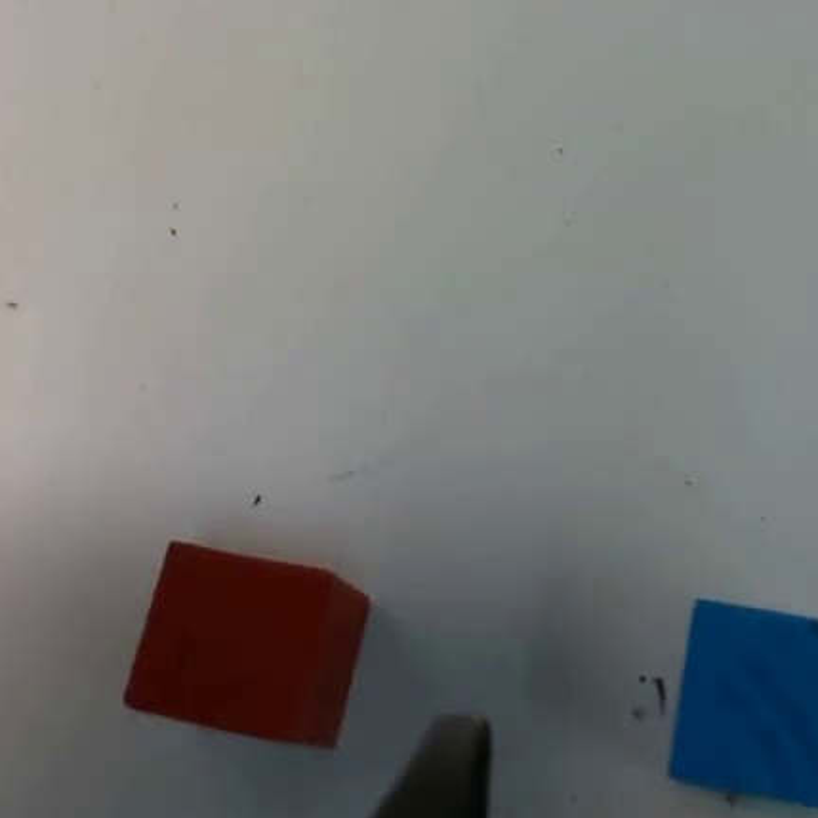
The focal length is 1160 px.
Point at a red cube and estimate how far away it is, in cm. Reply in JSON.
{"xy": [248, 645], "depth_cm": 32.9}
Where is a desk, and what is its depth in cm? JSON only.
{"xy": [532, 248], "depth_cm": 41.1}
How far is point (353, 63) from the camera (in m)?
0.440
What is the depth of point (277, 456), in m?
0.399
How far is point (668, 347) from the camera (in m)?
0.396
